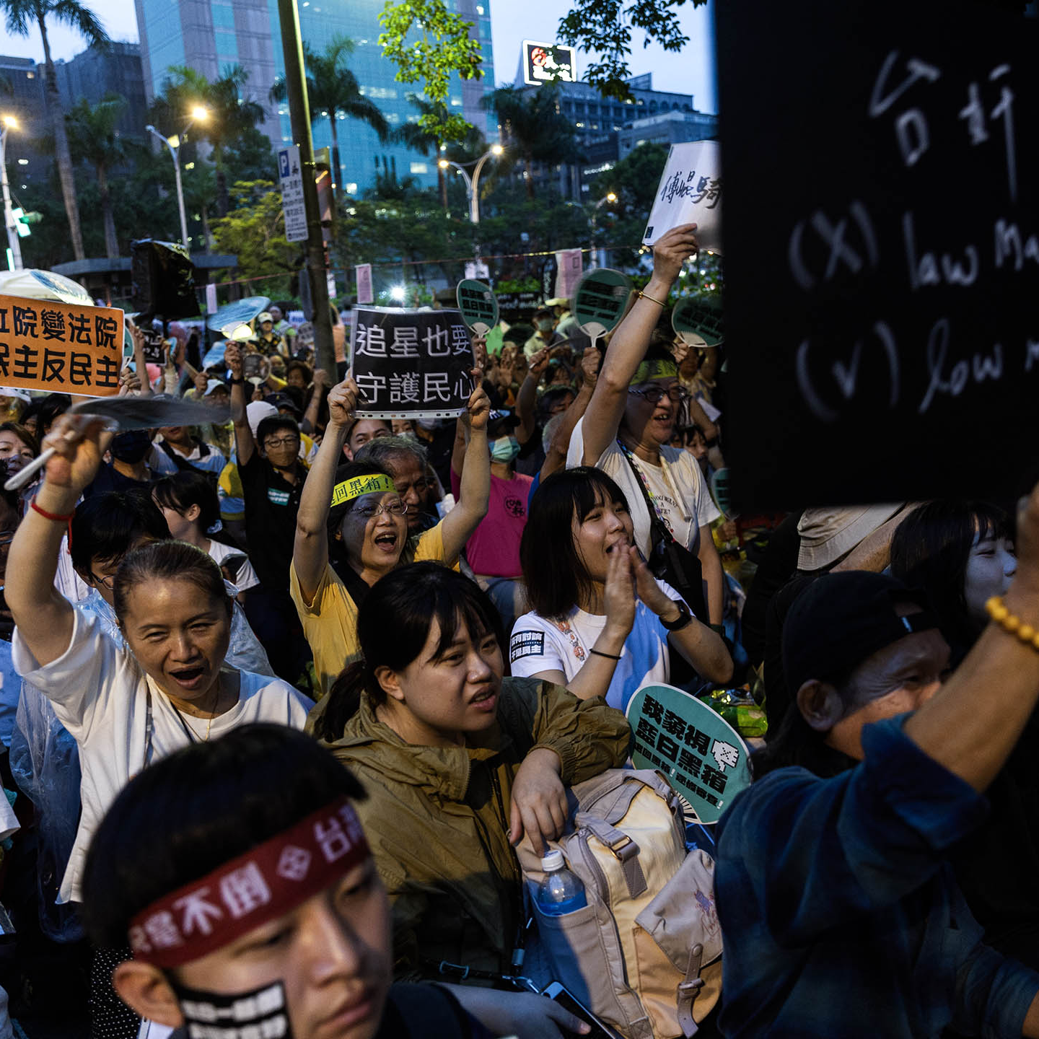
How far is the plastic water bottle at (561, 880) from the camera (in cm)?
223.8
